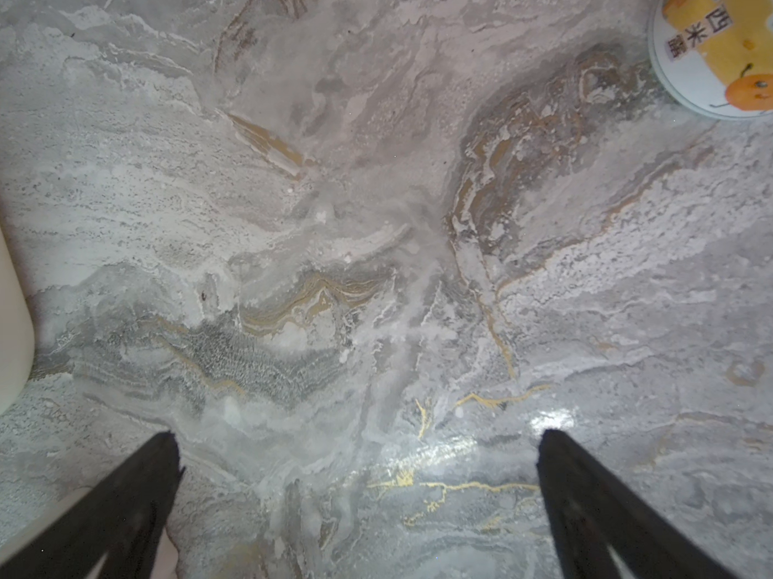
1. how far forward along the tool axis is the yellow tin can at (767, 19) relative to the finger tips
7 centimeters
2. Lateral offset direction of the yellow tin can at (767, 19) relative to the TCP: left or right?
Right
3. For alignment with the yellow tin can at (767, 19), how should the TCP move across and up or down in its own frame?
13 centimeters to the right and 9 centimeters up
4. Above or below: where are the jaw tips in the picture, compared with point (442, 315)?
Below
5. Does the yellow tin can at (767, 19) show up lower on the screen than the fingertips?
No
